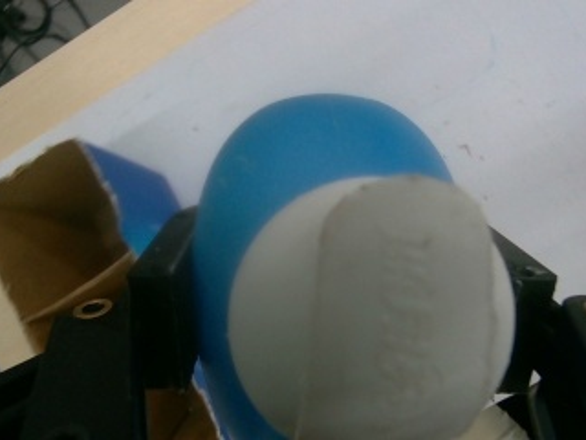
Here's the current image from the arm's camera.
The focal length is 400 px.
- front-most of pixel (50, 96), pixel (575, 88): pixel (575, 88)
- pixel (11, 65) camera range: 117.2 cm
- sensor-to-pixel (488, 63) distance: 41.9 cm
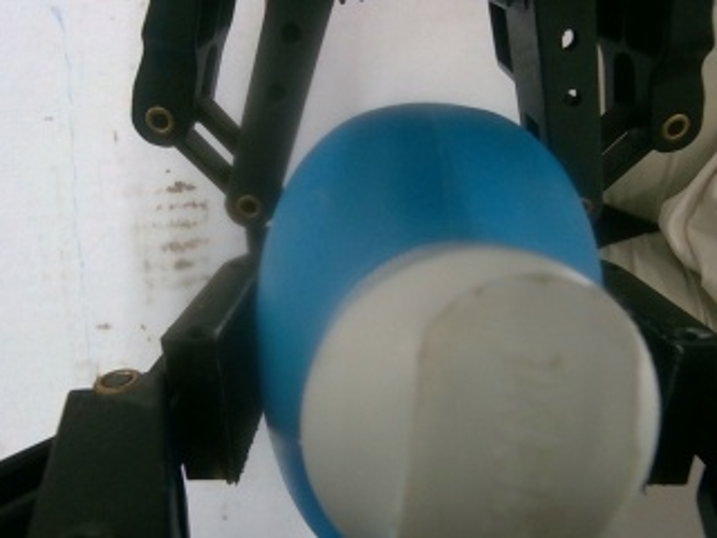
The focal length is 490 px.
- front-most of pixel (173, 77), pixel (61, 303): pixel (173, 77)
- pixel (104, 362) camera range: 29.4 cm
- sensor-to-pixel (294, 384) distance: 8.2 cm
